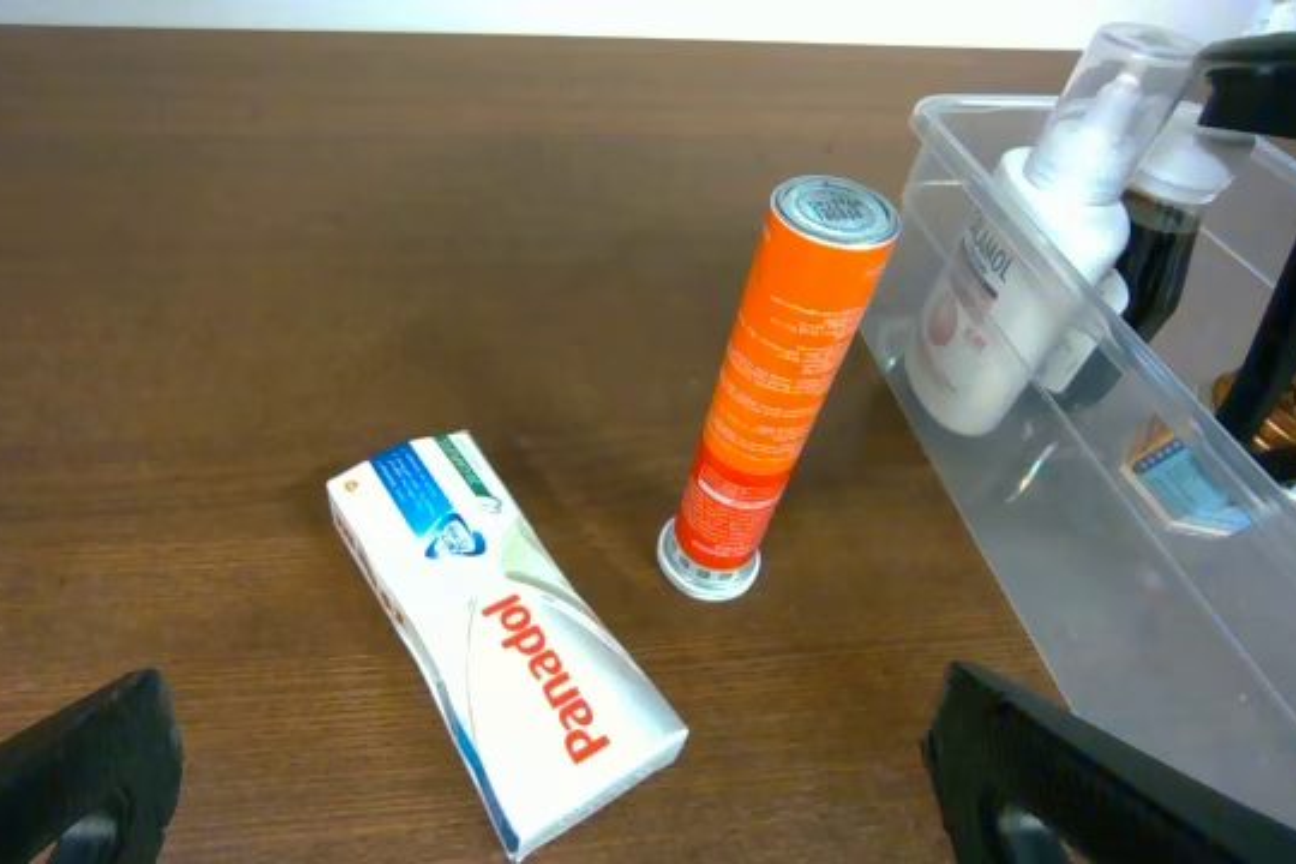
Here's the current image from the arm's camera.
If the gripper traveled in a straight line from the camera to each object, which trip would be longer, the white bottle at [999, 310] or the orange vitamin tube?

The white bottle

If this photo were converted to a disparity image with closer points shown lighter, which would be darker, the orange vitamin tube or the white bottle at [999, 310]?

The white bottle

